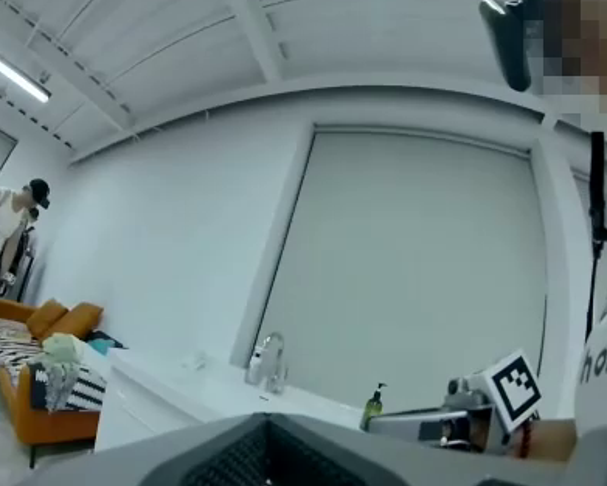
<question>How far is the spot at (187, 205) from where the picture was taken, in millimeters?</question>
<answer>The spot at (187, 205) sits about 1528 millimeters away.</answer>
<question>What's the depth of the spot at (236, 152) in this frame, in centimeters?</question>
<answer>Maybe 164.0 centimeters.</answer>
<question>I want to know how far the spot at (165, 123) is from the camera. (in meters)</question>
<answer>Somewhere near 2.223 meters.</answer>
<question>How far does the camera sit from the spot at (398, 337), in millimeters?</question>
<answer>Maybe 1057 millimeters.</answer>
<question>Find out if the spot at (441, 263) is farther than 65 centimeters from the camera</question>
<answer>yep</answer>
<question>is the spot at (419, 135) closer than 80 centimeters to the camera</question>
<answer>nope</answer>
